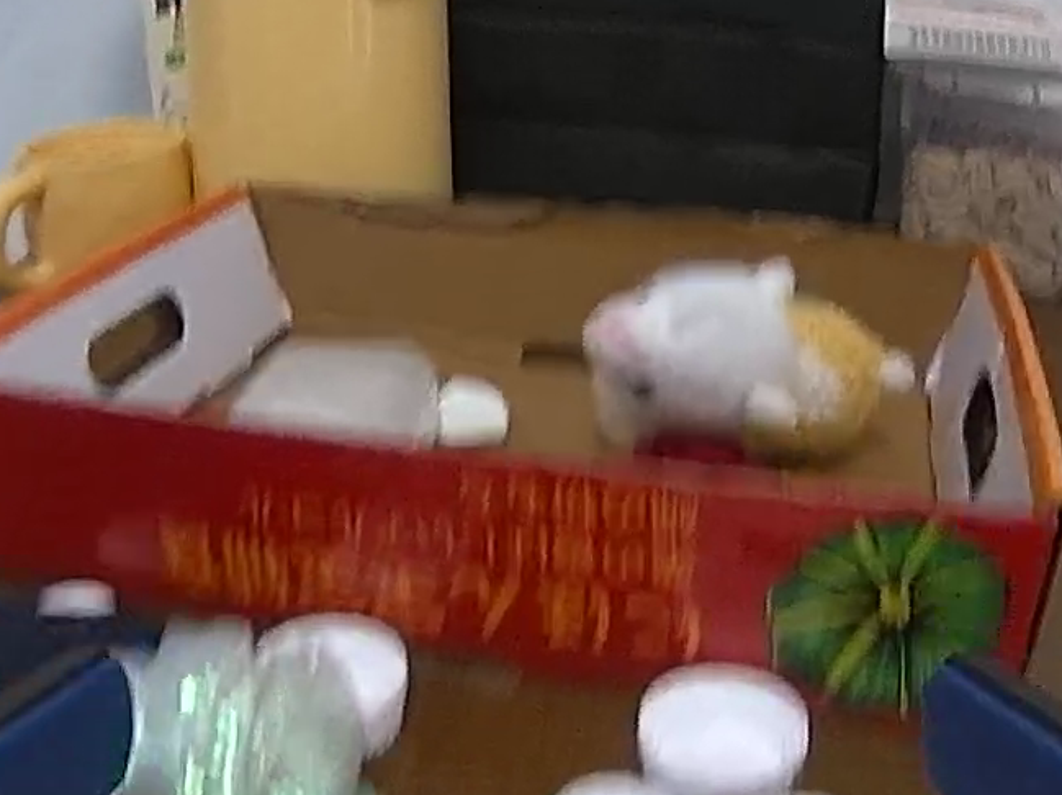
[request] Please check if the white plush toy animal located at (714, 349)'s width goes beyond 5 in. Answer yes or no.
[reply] No
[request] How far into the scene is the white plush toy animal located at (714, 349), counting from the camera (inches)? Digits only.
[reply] 13.4
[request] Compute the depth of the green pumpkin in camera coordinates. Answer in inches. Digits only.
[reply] 11.1
